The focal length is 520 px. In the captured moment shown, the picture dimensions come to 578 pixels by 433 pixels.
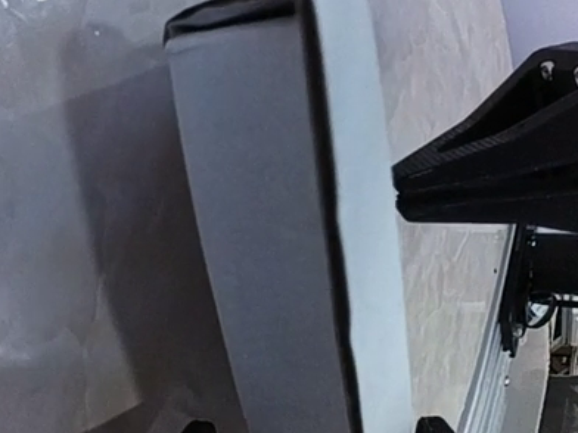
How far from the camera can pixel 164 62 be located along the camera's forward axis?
105 mm

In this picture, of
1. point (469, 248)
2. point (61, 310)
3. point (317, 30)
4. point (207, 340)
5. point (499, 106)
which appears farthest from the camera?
point (469, 248)

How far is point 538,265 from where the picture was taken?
1.545 feet

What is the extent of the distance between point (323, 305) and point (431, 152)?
0.078 meters

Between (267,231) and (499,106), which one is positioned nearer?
(267,231)

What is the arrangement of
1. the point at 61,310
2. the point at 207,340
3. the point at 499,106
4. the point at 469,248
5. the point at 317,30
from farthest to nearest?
1. the point at 469,248
2. the point at 499,106
3. the point at 207,340
4. the point at 61,310
5. the point at 317,30

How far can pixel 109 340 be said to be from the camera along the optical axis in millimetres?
95

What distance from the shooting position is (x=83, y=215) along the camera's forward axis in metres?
0.090

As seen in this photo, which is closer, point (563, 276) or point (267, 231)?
point (267, 231)

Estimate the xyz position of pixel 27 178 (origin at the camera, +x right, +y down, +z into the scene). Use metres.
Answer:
(-0.044, -0.006, 0.080)

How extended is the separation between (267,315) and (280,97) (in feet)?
0.113

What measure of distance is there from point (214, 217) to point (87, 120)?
0.032m

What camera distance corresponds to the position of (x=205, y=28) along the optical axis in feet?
0.230

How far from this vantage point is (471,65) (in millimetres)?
336

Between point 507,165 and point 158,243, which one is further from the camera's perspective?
point 507,165

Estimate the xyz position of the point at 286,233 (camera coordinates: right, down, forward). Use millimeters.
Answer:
(0, 2, 75)

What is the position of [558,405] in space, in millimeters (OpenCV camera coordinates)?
(1241, 904, 2105)

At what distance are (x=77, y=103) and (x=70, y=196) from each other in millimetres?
17

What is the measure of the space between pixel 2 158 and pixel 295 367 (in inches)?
2.30

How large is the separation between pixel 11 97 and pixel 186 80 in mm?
31

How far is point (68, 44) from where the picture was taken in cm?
8.5

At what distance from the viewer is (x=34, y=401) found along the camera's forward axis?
8.0cm

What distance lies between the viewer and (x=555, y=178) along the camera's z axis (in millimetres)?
128
